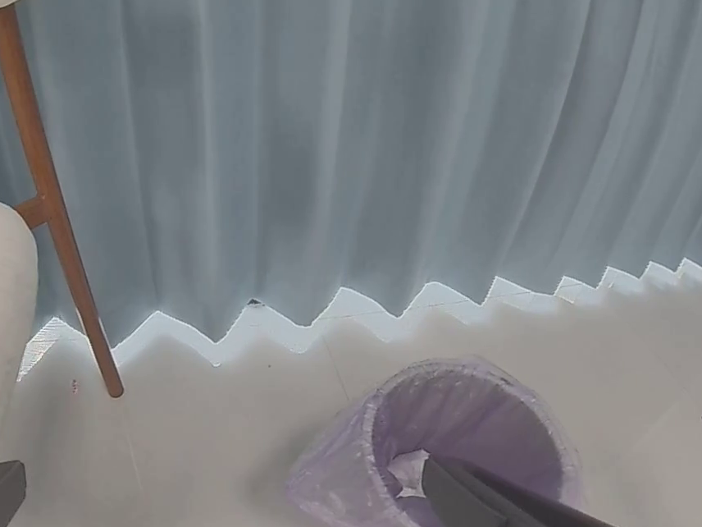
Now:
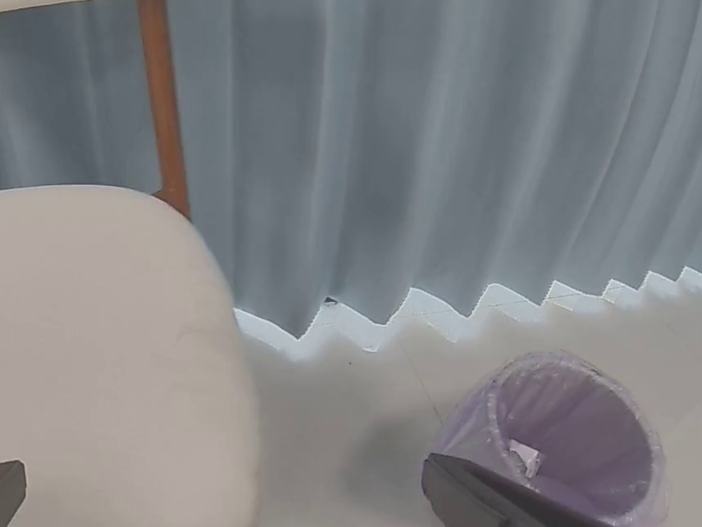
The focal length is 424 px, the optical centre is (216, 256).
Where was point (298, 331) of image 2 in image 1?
[215, 334]
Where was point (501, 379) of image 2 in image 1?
[387, 389]
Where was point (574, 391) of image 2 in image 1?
[482, 401]
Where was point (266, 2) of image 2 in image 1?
[150, 5]
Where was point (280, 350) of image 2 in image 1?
[202, 353]
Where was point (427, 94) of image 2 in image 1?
[324, 89]
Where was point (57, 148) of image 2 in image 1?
out of view
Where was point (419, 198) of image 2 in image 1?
[326, 196]
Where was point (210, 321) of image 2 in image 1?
out of view
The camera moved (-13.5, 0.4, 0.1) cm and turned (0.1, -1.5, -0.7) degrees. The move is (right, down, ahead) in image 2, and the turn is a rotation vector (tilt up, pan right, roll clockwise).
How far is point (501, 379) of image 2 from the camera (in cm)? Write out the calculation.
Same point in image 1: (387, 389)
Lens distortion: too large to triangulate
Estimated depth ~ 42.5 cm
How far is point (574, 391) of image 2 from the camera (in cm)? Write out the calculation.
Same point in image 1: (482, 401)
Lens distortion: too large to triangulate
Estimated depth ~ 42.9 cm
